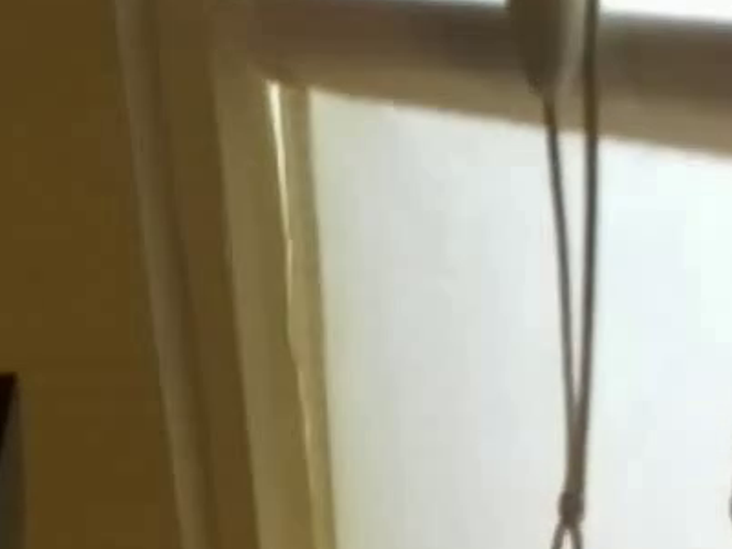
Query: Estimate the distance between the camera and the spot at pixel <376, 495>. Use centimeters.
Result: 25.5
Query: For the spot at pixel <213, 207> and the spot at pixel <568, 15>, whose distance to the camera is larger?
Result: spot at pixel <213, 207>
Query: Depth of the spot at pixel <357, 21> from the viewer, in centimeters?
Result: 20.8
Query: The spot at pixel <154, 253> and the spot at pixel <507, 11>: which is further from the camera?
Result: spot at pixel <154, 253>
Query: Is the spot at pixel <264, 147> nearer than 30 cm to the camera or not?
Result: Yes
